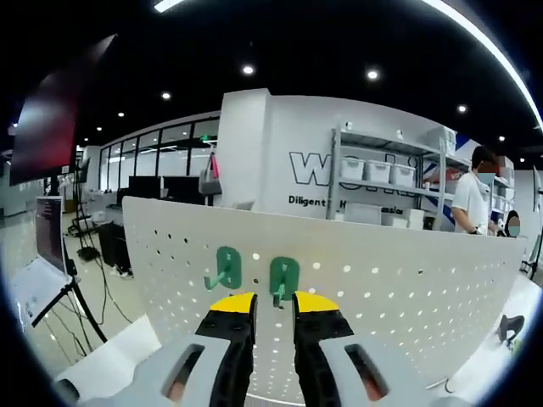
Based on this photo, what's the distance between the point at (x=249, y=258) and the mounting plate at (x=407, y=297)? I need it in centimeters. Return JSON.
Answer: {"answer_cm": 16.0}
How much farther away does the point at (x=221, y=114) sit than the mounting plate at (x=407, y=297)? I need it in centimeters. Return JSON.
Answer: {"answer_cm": 224.4}
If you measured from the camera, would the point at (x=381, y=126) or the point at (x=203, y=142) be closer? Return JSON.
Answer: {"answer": "point at (x=381, y=126)"}
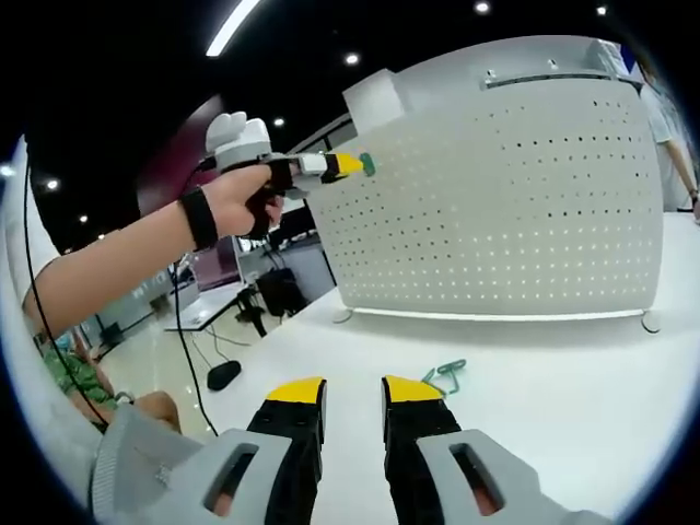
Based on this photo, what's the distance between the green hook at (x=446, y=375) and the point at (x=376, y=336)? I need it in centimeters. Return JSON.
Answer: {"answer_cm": 18.3}
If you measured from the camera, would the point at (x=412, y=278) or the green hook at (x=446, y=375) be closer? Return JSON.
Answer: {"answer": "green hook at (x=446, y=375)"}
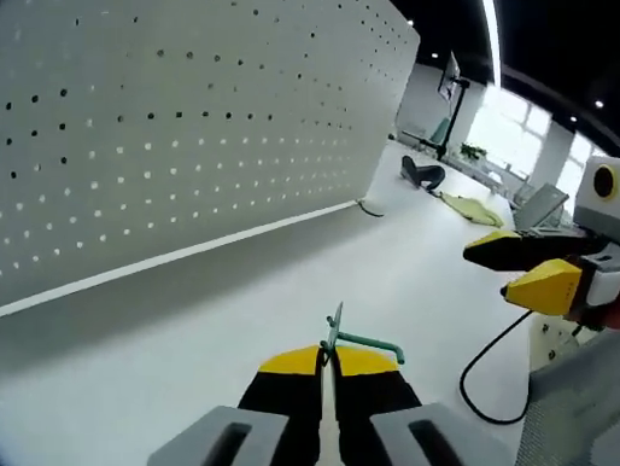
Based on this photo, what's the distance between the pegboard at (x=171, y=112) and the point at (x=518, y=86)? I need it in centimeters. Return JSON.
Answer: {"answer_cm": 611.5}
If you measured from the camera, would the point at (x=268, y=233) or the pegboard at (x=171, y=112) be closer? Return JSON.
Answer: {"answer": "pegboard at (x=171, y=112)"}
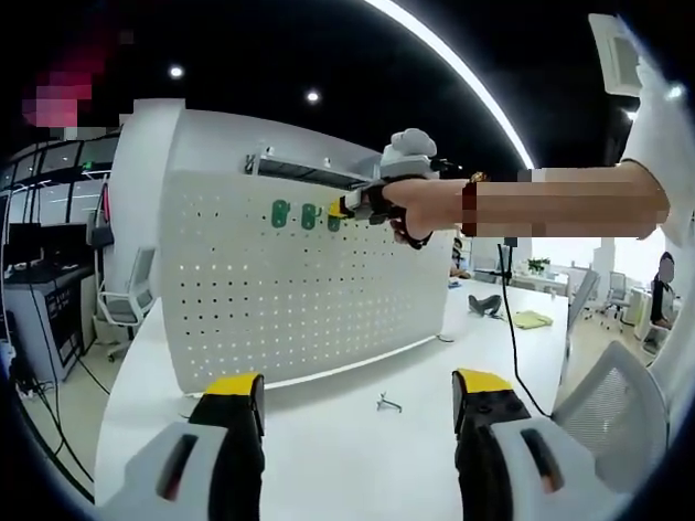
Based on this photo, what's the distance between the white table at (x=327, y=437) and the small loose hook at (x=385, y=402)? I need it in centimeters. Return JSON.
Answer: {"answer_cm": 12.9}
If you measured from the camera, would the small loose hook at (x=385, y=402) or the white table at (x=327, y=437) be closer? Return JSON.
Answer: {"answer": "white table"}
